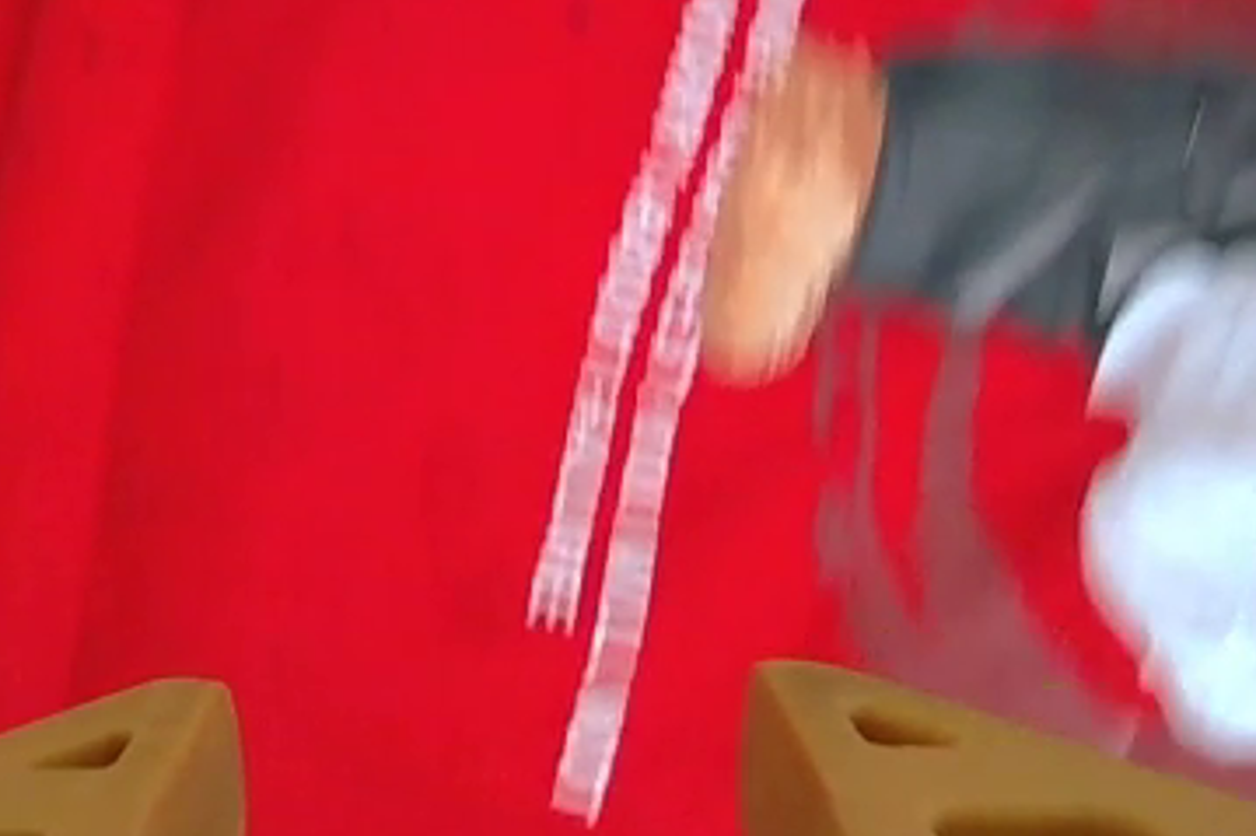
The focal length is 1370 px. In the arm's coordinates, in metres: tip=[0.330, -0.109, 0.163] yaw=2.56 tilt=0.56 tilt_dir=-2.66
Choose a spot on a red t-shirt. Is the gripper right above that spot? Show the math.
Red t-shirt: pixel (379, 106)
Going straight down, the gripper lands at: (233, 464)
Offset right in the image ~ 0.022 m
Offset up in the image ~ 0.059 m
Image right, in the arm's axes = (cos(yaw), sin(yaw)) = (cos(2.56), sin(2.56)) = (-0.836, 0.549)
Image up, in the arm's axes = (-sin(yaw), cos(yaw)) = (-0.549, -0.836)
Move = offset right * image right + offset up * image up = 0.022 * (-0.836, 0.549) + 0.059 * (-0.549, -0.836) = (-0.051, -0.037) m
Goal = tip + move = (0.330, -0.109) + (-0.051, -0.037) = (0.279, -0.146) m
Distance to move = sqrt((-0.051)**2 + (-0.037)**2) = 0.063 m
Lined up (within 0.02 m)? 0.063 >= 0.02, so no
